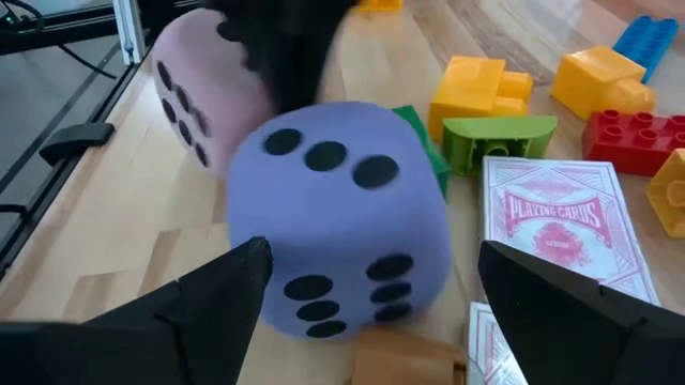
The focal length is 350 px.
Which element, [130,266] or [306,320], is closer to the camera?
[306,320]

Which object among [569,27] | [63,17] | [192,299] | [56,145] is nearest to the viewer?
[192,299]

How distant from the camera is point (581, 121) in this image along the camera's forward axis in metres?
0.239

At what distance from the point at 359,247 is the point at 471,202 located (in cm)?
11.9

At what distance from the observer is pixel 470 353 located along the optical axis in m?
0.136

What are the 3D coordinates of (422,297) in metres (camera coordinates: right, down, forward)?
(0.032, 0.042, 0.141)

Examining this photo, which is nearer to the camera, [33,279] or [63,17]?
[33,279]

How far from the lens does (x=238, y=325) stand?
0.274 ft

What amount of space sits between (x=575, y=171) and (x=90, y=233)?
30.4cm

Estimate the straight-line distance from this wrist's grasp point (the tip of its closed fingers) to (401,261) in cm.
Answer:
1.4

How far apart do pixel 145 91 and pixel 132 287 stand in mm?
240

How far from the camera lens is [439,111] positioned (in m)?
0.230

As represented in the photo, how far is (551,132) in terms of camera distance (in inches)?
7.69

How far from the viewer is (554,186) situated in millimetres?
182

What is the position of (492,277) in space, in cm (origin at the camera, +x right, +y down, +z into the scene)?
(4.2, 2.3, 9.8)

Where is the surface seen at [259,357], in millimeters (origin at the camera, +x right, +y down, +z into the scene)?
(-39, 77, 164)

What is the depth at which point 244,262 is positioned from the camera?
8.7cm

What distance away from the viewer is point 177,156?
27.7 cm

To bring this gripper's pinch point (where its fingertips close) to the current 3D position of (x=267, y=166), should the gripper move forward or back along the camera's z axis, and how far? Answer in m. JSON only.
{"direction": "forward", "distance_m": 0.022}

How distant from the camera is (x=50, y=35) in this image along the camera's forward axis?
48.0cm

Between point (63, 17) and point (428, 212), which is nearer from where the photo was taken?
point (428, 212)

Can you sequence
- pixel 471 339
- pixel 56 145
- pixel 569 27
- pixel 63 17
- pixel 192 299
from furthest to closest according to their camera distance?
pixel 63 17 → pixel 569 27 → pixel 56 145 → pixel 471 339 → pixel 192 299

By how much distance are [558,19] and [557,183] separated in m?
0.246

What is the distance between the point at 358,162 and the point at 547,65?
0.251 m

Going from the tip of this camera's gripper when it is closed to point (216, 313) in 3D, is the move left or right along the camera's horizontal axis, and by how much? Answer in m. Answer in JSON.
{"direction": "left", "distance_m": 0.037}

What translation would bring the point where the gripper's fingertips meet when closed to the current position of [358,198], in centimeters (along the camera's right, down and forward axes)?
(-0.6, -1.7, 0.5)

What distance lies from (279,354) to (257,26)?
14.8 centimetres
